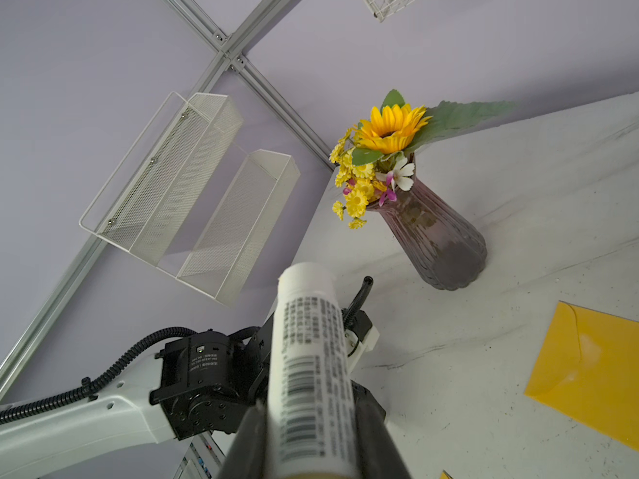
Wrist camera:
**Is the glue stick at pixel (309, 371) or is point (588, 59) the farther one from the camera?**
point (588, 59)

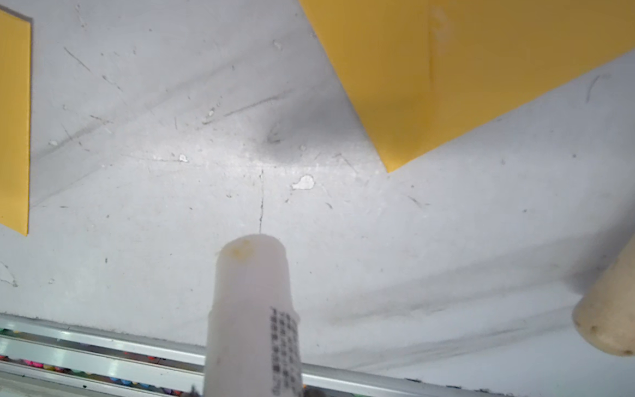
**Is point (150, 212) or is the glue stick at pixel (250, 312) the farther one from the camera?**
point (150, 212)

